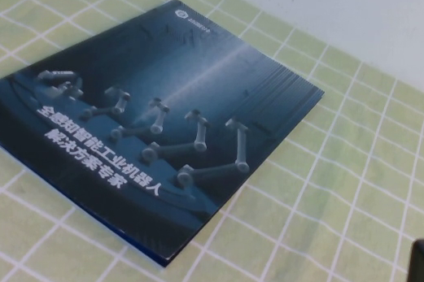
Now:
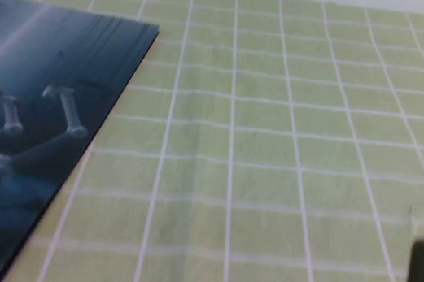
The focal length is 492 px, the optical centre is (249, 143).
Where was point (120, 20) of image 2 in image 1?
[297, 77]
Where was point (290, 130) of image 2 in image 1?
[398, 227]
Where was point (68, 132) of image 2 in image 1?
[236, 163]
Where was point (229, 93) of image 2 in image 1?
[359, 174]
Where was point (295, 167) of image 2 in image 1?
[391, 262]
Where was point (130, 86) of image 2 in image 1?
[287, 139]
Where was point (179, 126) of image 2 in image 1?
[313, 189]
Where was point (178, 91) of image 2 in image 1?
[321, 157]
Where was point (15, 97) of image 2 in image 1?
[206, 120]
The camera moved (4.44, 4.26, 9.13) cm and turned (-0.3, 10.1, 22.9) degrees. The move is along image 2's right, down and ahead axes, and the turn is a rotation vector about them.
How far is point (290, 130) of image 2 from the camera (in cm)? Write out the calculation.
In image 1: (398, 227)
Lens distortion: small
With the camera's turn undone = (398, 227) rotated by (0.3, -10.1, -22.9) degrees = (329, 176)
Shift in y = 176 - 130 = 46 px
Pixels from centre = 176 - 143 = 33 px
Depth = (focal length * move down - pixels from centre * move ahead) / shift = (492 * 4.26 - 33 * 9.13) / 46 = (2095.92 - 301.29) / 46 = 1794.63 / 46 = 39.0 cm
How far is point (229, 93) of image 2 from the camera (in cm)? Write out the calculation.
In image 1: (359, 174)
Lens distortion: small
With the camera's turn undone = (359, 174) rotated by (0.3, -10.1, -22.9) degrees = (275, 143)
Shift in y = 143 - 93 = 50 px
Pixels from centre = 143 - 143 = 0 px
Depth = (focal length * move down - pixels from centre * move ahead) / shift = (492 * 4.26 - 0 * 9.13) / 50 = (2095.92 - 0) / 50 = 2095.92 / 50 = 41.9 cm
